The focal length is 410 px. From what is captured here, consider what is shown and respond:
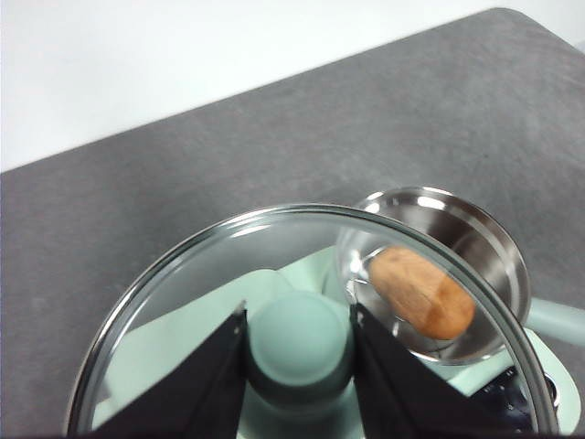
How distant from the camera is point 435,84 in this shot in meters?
0.694

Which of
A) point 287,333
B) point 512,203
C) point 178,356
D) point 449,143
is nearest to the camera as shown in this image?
point 287,333

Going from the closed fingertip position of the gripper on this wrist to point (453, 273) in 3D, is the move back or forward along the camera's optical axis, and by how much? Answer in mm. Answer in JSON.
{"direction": "forward", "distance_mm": 37}

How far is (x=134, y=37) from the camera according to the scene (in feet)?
1.621

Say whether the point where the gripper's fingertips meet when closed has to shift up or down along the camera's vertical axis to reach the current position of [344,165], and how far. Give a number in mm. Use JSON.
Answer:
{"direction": "up", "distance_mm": 104}

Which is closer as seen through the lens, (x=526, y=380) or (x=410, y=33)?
(x=526, y=380)

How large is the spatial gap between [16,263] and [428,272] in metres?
0.433

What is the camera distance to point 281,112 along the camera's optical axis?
2.048ft

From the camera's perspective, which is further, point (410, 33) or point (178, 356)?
point (410, 33)

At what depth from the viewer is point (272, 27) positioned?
0.594m

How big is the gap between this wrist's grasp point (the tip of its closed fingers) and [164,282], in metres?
0.070

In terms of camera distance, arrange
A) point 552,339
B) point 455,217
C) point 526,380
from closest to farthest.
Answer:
point 526,380 < point 455,217 < point 552,339

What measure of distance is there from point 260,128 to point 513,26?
1.903ft

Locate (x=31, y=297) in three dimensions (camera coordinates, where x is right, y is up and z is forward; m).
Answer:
(-0.281, -0.082, 0.438)

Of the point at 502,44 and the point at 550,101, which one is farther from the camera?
the point at 502,44

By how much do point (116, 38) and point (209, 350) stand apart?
1.625 feet

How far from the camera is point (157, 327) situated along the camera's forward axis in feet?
0.529

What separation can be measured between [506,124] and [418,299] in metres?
0.464

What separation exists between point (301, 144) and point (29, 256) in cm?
36.1

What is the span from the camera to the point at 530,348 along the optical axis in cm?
14.2

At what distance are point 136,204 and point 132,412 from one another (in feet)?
1.561

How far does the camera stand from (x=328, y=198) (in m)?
0.542

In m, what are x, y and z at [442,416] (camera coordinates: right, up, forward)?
(0.024, -0.033, 0.070)

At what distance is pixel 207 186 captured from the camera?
537mm

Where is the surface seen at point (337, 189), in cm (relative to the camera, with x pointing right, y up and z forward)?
(5.1, 4.0, 55.1)

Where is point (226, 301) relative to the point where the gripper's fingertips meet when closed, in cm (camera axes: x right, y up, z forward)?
(-3.1, -0.4, 5.0)

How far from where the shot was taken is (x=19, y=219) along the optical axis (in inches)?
19.27
